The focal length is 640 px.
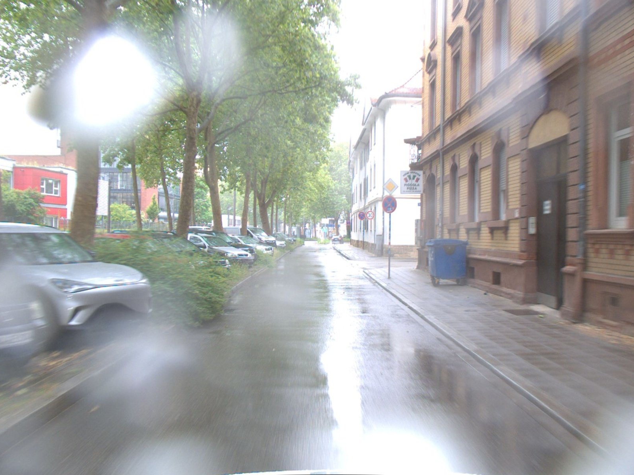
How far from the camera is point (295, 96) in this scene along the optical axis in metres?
28.1

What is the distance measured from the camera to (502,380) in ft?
22.1

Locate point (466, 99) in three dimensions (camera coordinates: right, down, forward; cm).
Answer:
(456, -401, 1944)

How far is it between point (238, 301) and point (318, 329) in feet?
15.6

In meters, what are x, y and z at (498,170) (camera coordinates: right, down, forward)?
(4.63, -1.64, 16.28)

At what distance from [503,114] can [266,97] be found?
44.6ft

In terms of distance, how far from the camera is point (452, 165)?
21.2 meters

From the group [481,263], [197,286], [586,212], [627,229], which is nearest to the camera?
[627,229]

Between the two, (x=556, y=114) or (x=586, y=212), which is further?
(x=556, y=114)

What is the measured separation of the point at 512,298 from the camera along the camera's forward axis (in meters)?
14.4

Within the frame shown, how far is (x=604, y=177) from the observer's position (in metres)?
10.3

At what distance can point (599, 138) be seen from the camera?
406 inches

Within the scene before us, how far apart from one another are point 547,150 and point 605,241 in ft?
11.5

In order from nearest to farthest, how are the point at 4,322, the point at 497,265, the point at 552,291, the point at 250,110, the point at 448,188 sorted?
the point at 4,322
the point at 552,291
the point at 497,265
the point at 448,188
the point at 250,110

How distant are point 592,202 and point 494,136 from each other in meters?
6.03

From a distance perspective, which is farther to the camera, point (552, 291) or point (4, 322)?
point (552, 291)

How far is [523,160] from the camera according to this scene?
13753mm

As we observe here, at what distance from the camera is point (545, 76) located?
12.6 metres

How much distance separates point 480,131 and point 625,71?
8011mm

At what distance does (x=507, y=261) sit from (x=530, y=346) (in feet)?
21.8

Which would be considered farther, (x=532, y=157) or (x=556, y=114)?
(x=532, y=157)

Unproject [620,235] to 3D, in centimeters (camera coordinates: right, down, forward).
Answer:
(450, -3, 941)

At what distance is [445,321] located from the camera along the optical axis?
11.0m
